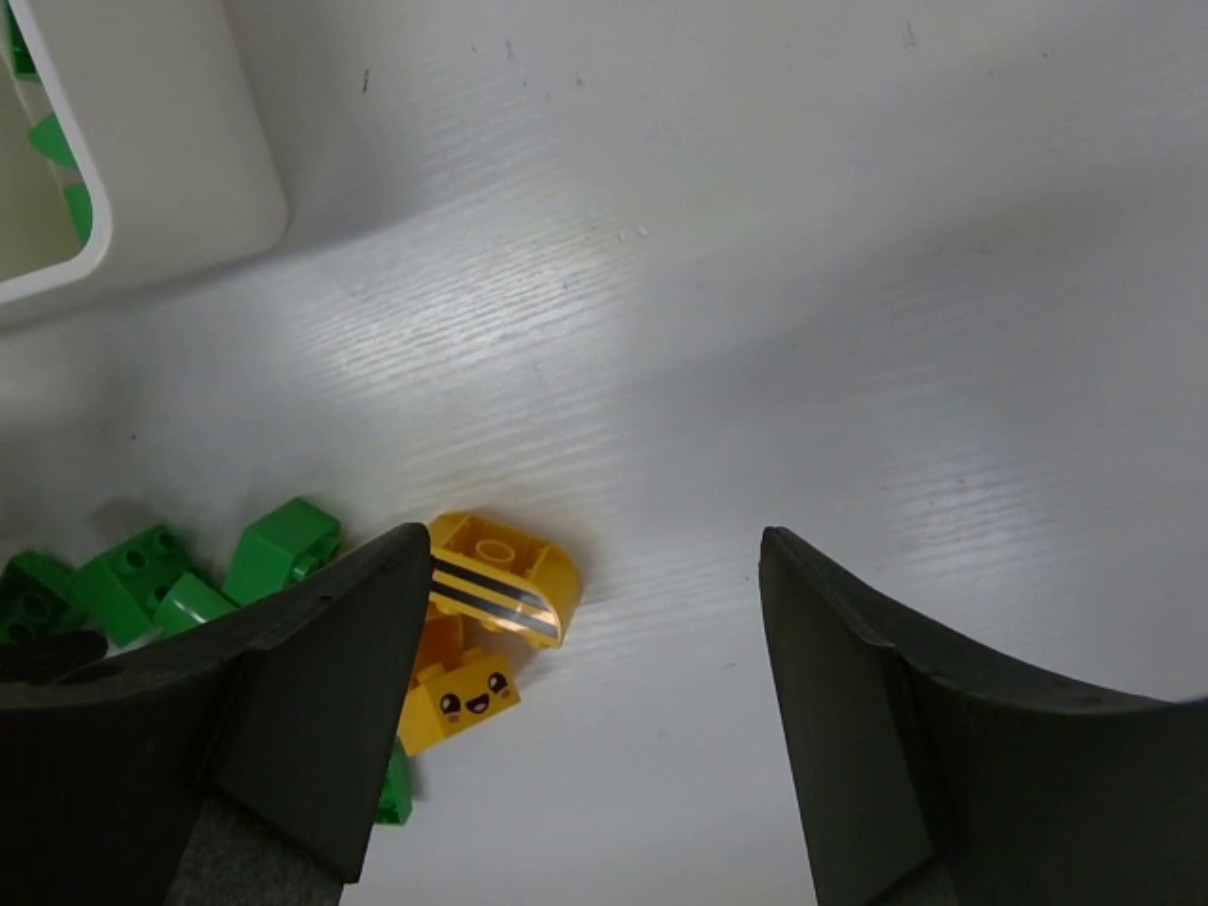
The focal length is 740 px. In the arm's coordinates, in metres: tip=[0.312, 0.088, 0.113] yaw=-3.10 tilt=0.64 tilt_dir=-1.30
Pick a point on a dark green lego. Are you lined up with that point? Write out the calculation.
Dark green lego: at (287, 546)
Spot straight below the gripper: (657, 432)
Error right in the image ≈ -0.119 m
Error up in the image ≈ -0.036 m
Image right, in the arm's axes = (cos(yaw), sin(yaw)) = (cos(-3.10), sin(-3.10)) = (-0.999, -0.042)
Image up, in the arm's axes = (-sin(yaw), cos(yaw)) = (0.042, -0.999)
Move = error right × image right + error up × image up = -0.119 × (-0.999, -0.042) + (-0.036) × (0.042, -0.999) = (0.117, 0.041) m
Goal = tip + move = (0.312, 0.088) + (0.117, 0.041) = (0.429, 0.129) m
Length of the move = √(0.117² + 0.041²) = 0.124 m
Lined up (within 0.02 m)? 0.124 ≥ 0.02, so no
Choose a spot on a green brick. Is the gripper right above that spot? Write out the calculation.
Green brick: at (40, 608)
Spot straight below the gripper: (657, 432)
Error right in the image ≈ -0.231 m
Error up in the image ≈ -0.071 m
Image right, in the arm's axes = (cos(yaw), sin(yaw)) = (cos(-3.10), sin(-3.10)) = (-0.999, -0.042)
Image up, in the arm's axes = (-sin(yaw), cos(yaw)) = (0.042, -0.999)
Move = error right × image right + error up × image up = -0.231 × (-0.999, -0.042) + (-0.071) × (0.042, -0.999) = (0.228, 0.081) m
Goal = tip + move = (0.312, 0.088) + (0.228, 0.081) = (0.540, 0.169) m
Length of the move = √(0.228² + 0.081²) = 0.242 m
Lined up (within 0.02 m)? 0.242 ≥ 0.02, so no
